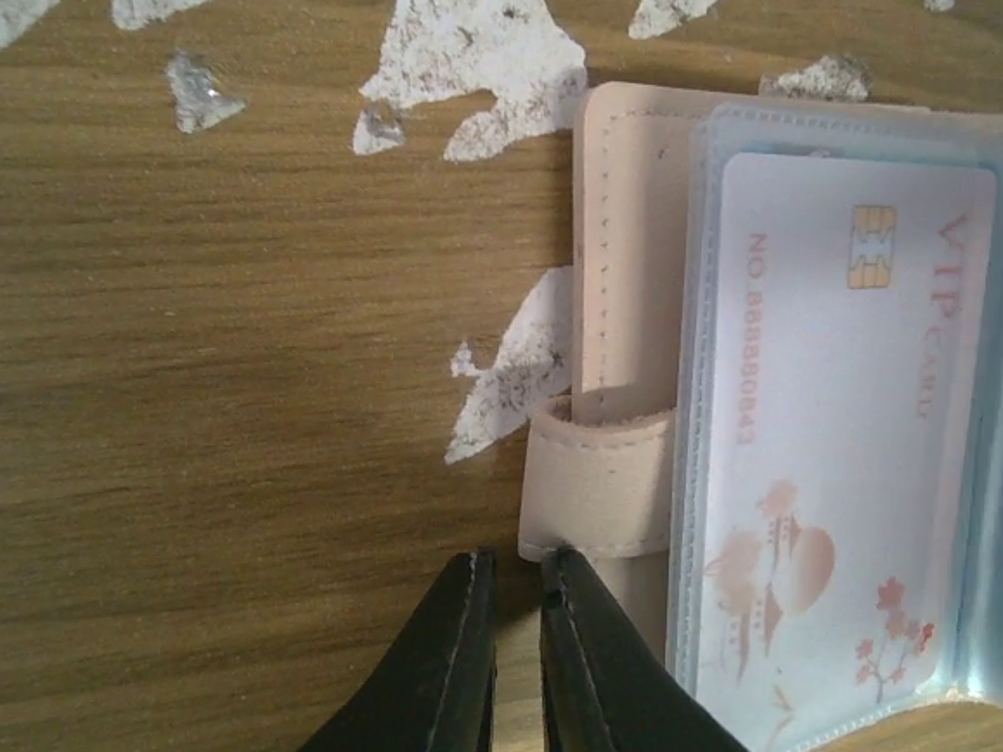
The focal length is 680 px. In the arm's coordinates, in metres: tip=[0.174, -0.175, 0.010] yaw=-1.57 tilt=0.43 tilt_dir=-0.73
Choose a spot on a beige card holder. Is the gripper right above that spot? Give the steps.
Beige card holder: at (600, 473)
Spot straight below the gripper: (508, 585)
Error right in the picture ≈ 0.011 m
Error up in the picture ≈ 0.018 m
Picture right, in the arm's axes = (cos(yaw), sin(yaw)) = (cos(-1.57), sin(-1.57)) = (0.001, -1.000)
Picture up, in the arm's axes = (-sin(yaw), cos(yaw)) = (1.000, 0.001)
Move = error right · picture right + error up · picture up = 0.011 · (0.001, -1.000) + 0.018 · (1.000, 0.001) = (0.018, -0.011) m
Goal = tip + move = (0.174, -0.175) + (0.018, -0.011) = (0.192, -0.186) m
Distance to move = √(0.018² + (-0.011)²) = 0.021 m
Lined up (within 0.02 m)? 0.021 ≥ 0.02, so no
